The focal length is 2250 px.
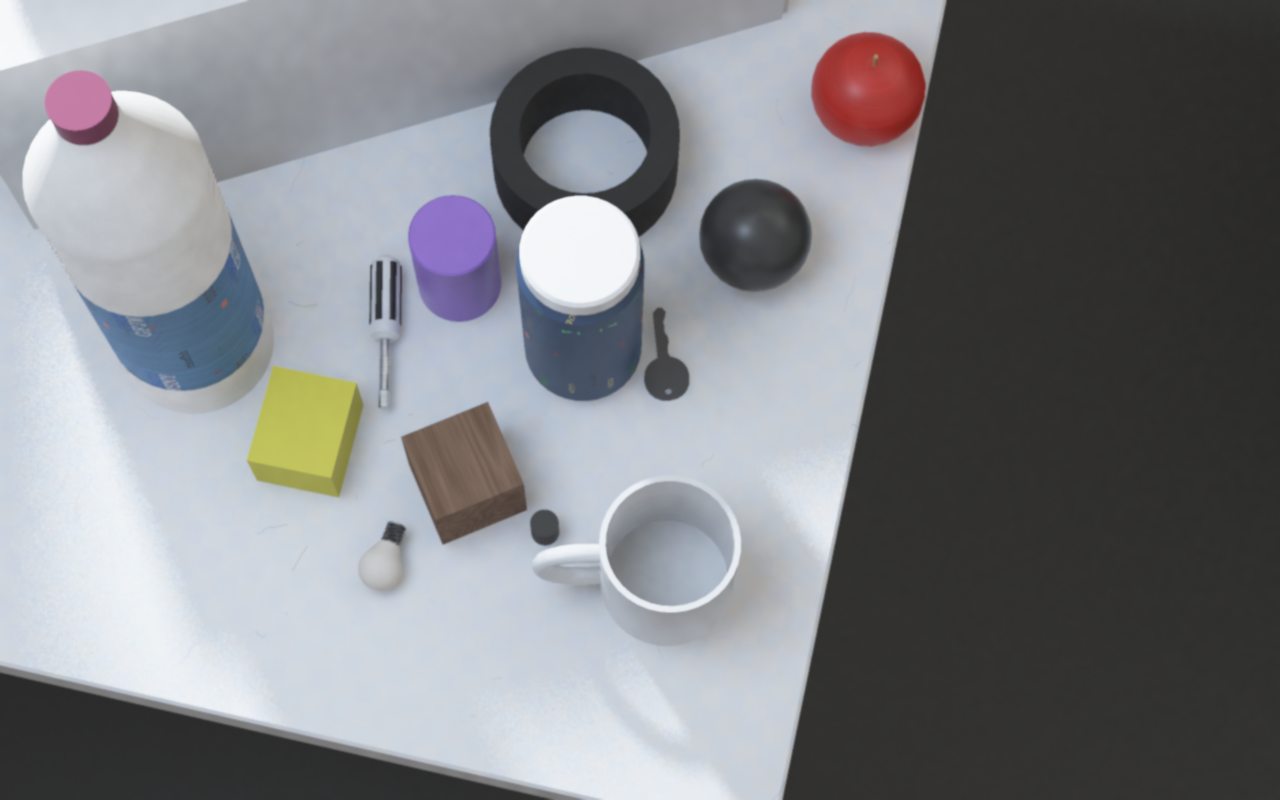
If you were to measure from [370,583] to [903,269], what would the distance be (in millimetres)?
946

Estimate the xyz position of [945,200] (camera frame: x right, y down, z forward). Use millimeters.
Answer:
(285, -186, 2097)

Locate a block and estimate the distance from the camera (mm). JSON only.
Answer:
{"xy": [305, 431], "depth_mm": 1247}

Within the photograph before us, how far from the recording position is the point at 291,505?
1.274 meters

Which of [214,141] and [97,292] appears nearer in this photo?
[97,292]

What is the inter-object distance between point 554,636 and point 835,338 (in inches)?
9.45

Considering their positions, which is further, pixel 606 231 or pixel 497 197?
pixel 497 197

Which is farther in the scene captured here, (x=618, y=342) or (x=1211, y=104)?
(x=1211, y=104)

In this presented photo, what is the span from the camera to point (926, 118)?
2124 mm

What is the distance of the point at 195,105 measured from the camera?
48.99 inches

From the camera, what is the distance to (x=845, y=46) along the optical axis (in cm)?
130.9

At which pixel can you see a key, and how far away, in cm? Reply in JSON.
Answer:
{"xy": [665, 366], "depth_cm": 130.0}

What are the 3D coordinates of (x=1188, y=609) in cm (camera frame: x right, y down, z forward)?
(48.1, 18.4, 197.2)

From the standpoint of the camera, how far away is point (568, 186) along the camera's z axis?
134.0cm

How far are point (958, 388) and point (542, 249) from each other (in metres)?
0.937

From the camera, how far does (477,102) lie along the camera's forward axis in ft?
4.430

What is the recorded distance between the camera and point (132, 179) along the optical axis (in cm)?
104.6

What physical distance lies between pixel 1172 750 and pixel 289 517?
3.147 feet

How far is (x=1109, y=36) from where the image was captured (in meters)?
2.155
